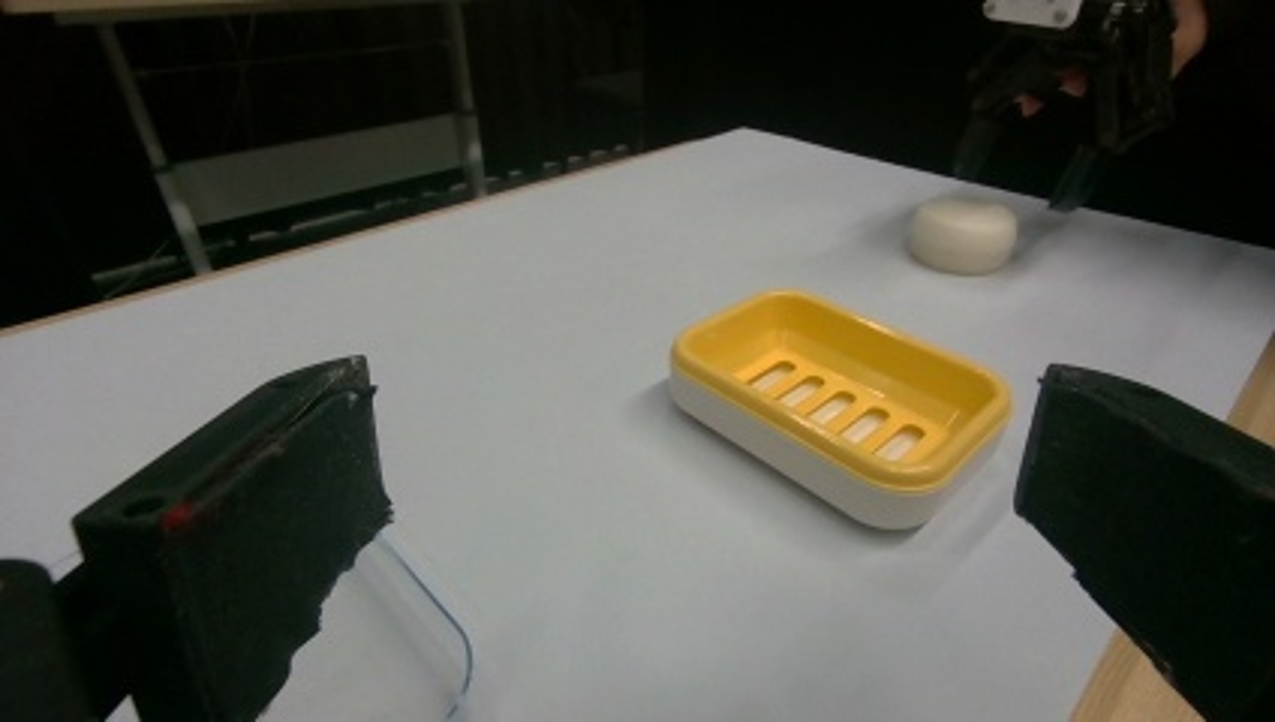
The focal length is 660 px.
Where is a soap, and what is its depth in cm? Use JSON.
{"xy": [963, 239], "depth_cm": 42.7}
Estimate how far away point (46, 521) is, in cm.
26.1
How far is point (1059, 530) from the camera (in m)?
0.085
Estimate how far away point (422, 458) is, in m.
0.291
